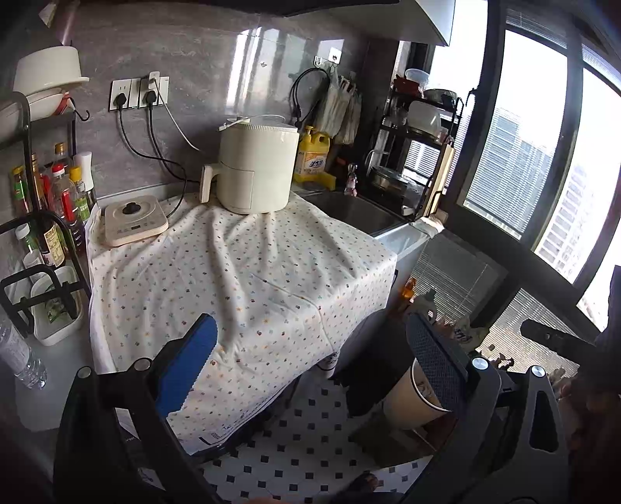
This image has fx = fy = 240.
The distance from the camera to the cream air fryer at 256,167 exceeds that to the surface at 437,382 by 508 millimetres.
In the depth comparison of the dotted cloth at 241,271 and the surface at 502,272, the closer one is the dotted cloth at 241,271.
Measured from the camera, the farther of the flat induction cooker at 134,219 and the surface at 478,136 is the surface at 478,136.
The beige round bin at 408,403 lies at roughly 560 millimetres from the camera.
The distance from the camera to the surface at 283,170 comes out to 638 millimetres.
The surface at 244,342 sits 330 millimetres from the camera.
